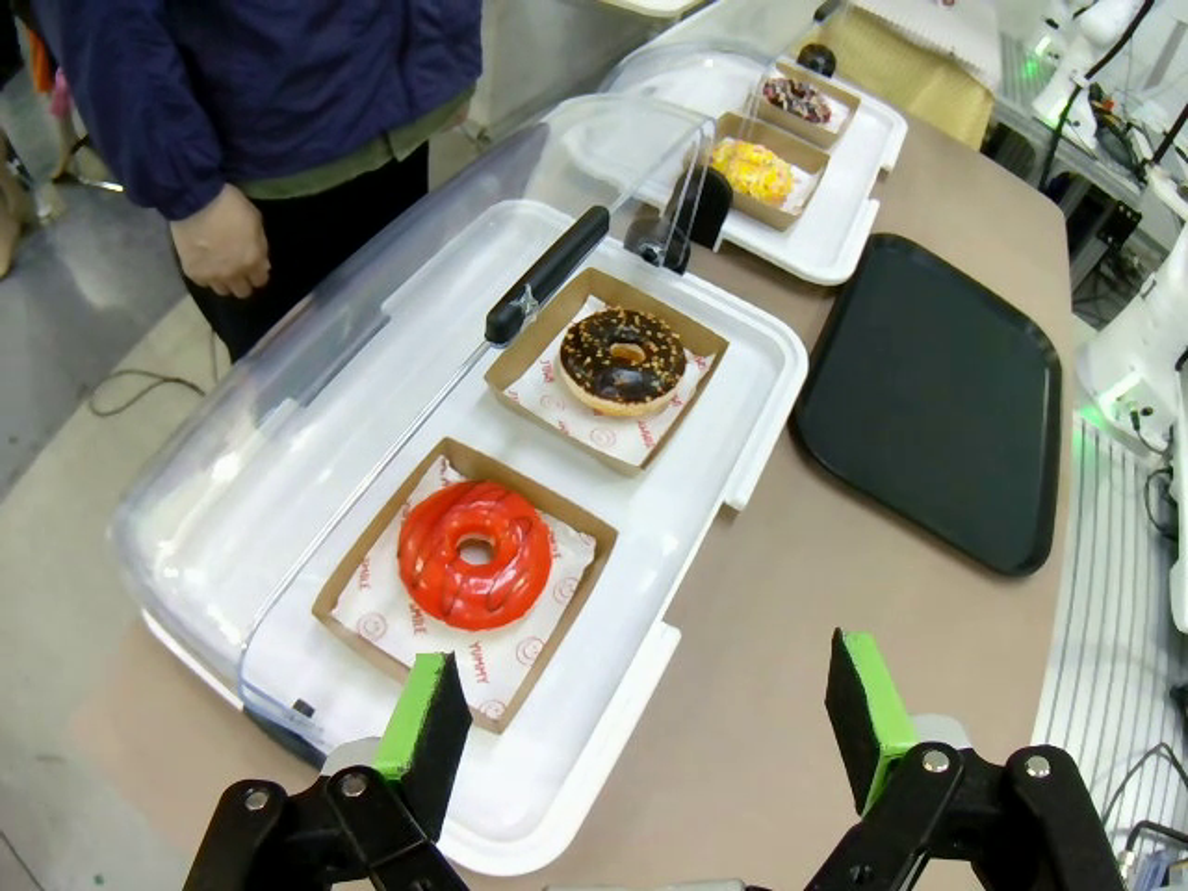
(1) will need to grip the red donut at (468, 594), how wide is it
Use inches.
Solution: Around 3.6 in, I'd say.
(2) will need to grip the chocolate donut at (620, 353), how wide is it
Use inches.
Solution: Around 3.6 in, I'd say.
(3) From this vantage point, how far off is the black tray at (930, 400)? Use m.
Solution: 0.555 m or so.
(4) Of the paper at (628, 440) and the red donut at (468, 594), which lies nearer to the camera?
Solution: The red donut, by the look of it.
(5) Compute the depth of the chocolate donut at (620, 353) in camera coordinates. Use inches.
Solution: Somewhere near 19.2 in.
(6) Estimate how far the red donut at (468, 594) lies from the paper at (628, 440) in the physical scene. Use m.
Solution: Straight line: 0.169 m.
